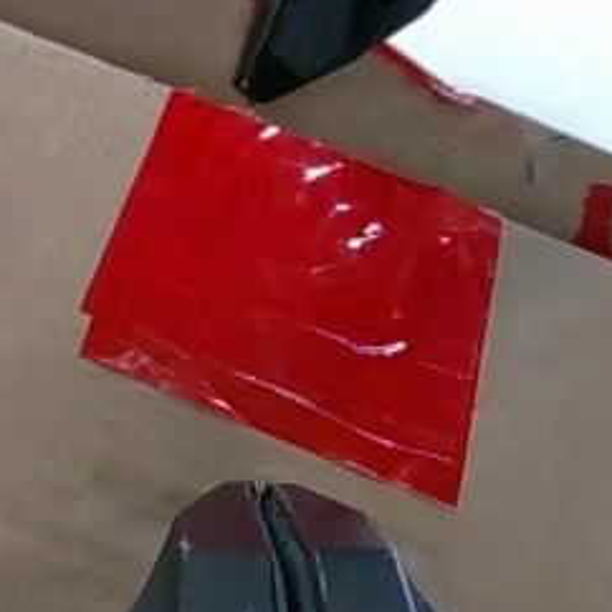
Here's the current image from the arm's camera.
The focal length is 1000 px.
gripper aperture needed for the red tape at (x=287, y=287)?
Measured across, the red tape at (x=287, y=287) comes to 4.7 cm.
